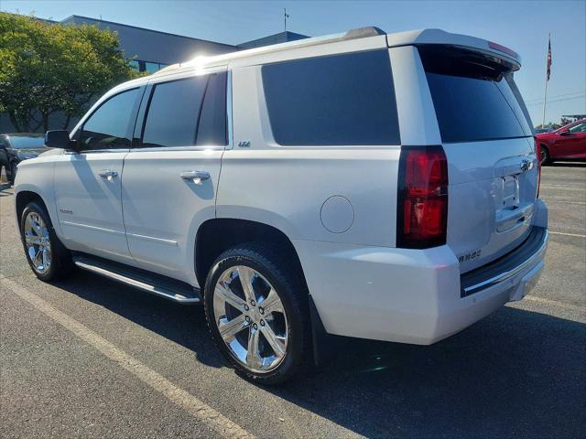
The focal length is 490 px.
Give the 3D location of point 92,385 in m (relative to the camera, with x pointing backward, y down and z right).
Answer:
(-3.01, 1.02, -1.23)

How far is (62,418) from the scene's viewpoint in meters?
2.68

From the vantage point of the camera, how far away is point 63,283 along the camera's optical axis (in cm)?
504

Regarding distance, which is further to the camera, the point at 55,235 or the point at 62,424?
the point at 55,235

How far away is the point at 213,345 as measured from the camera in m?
3.58

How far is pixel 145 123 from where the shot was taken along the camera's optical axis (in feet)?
12.5

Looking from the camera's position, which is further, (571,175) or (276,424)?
(571,175)

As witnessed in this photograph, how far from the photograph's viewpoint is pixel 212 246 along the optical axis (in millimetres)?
3367

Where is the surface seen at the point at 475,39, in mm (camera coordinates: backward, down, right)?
(-2699, -992, 1008)

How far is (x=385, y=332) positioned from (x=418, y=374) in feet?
2.65

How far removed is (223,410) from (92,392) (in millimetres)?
836

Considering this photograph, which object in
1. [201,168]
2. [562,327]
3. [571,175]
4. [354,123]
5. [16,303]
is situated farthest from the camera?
[571,175]

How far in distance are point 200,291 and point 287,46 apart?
5.61ft

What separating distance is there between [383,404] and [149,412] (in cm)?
131

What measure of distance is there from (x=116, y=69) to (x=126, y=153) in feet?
78.3

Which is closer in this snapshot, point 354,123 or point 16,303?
point 354,123

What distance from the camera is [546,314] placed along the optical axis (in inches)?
157

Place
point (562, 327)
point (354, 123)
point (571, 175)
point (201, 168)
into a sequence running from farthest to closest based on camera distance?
point (571, 175)
point (562, 327)
point (201, 168)
point (354, 123)

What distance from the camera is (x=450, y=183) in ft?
7.77

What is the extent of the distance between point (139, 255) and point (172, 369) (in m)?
0.98

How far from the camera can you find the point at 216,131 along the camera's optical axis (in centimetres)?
321

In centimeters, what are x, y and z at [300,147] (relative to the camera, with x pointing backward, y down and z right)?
(-271, -40, 4)

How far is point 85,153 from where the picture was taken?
14.0 ft
